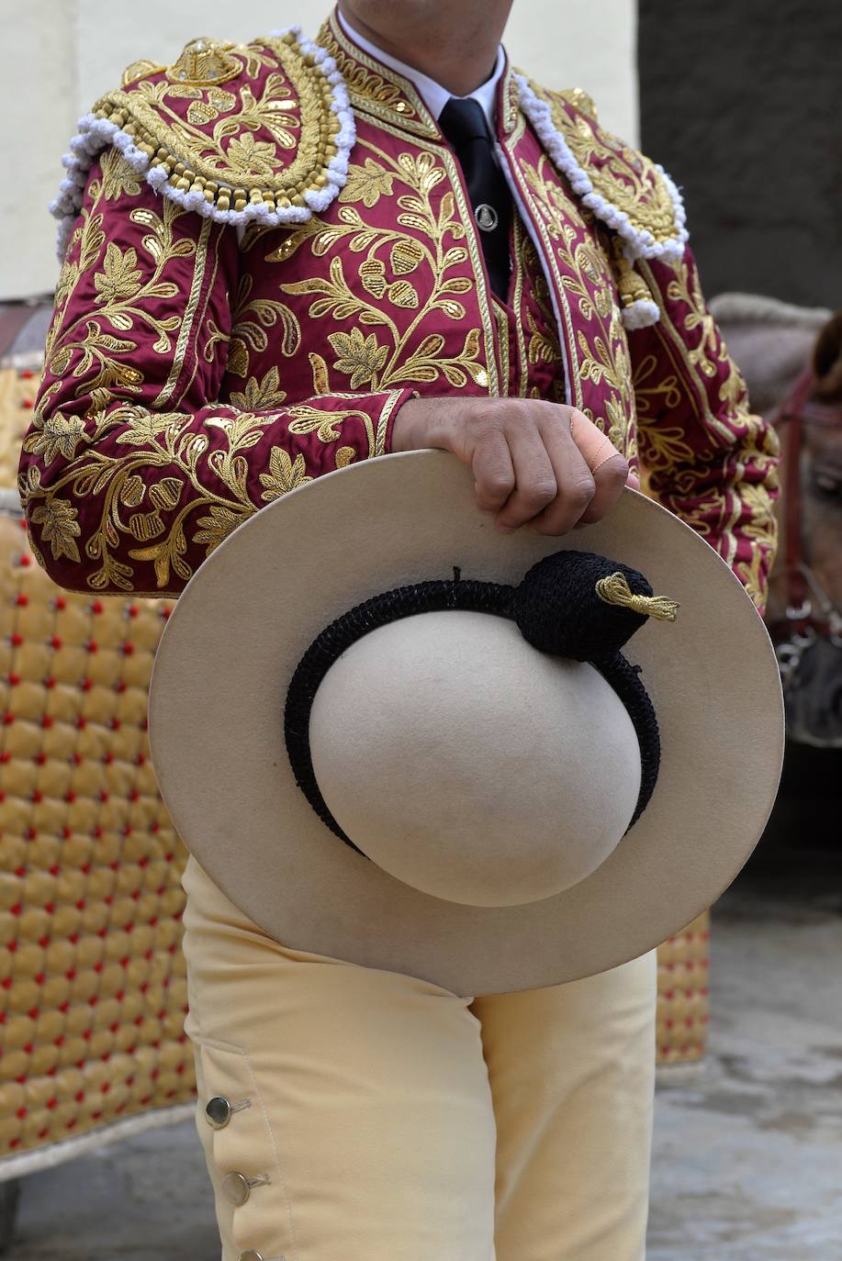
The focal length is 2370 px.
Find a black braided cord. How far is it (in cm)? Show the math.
Position in the image: (539, 622)
Edges: (289, 685), (645, 619)
Size in pixels = sqrt((645 - 289)**2 + (685 - 619)**2) = 362 px
Actual size ~ 24.0 cm
Distance = focal length * actual size / size in pixels = 2370 * 24.0 / 362 = 157.1 cm
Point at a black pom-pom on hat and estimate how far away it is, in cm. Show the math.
Position in the image: (583, 606)
Edges: (509, 606), (674, 606)
Size in pixels = 674 - 509 = 165 px
Actual size ~ 10.6 cm
Distance = focal length * actual size / size in pixels = 2370 * 10.6 / 165 = 152.3 cm
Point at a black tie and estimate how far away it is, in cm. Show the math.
Position in the image: (481, 184)
Edges: (455, 96), (504, 300)
Size in pixels = sqrt((504 - 455)**2 + (300 - 96)**2) = 210 px
Actual size ~ 16.8 cm
Distance = focal length * actual size / size in pixels = 2370 * 16.8 / 210 = 189.6 cm
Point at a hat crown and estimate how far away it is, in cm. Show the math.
Position in the image: (474, 759)
Edges: (319, 688), (625, 828)
Size in pixels = sqrt((625 - 319)**2 + (828 - 688)**2) = 337 px
Actual size ~ 21.8 cm
Distance = focal length * actual size / size in pixels = 2370 * 21.8 / 337 = 153.3 cm
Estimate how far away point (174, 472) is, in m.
1.631
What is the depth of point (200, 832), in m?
1.645
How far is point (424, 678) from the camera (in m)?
1.525
